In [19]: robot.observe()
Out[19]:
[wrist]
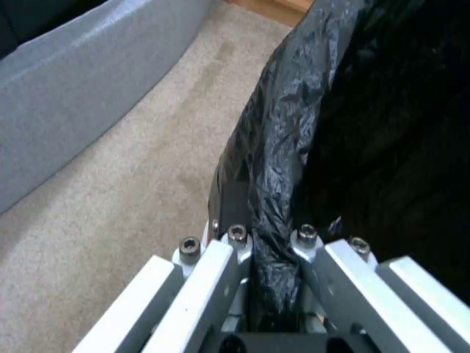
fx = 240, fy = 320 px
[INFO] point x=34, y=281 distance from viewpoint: 15 inches
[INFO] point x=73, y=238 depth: 17 inches
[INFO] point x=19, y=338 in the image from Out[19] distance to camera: 14 inches
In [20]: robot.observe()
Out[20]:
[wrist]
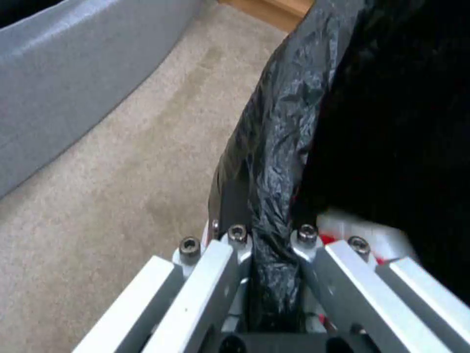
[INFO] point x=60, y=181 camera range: 18 inches
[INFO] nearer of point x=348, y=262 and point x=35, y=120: point x=348, y=262
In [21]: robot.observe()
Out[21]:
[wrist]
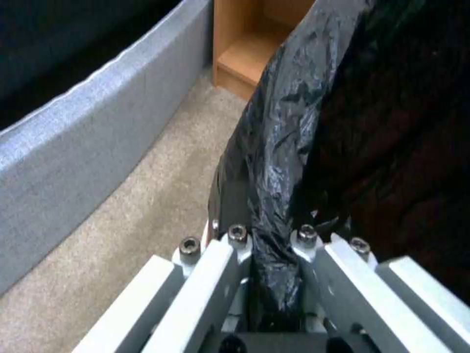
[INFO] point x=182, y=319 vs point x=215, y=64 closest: point x=182, y=319
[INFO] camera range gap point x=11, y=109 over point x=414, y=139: 6 inches
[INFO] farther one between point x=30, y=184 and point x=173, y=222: point x=173, y=222
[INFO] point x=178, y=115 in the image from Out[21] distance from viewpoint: 25 inches
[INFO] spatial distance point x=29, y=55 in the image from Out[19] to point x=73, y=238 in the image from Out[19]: 9 inches
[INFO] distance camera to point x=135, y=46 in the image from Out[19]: 21 inches
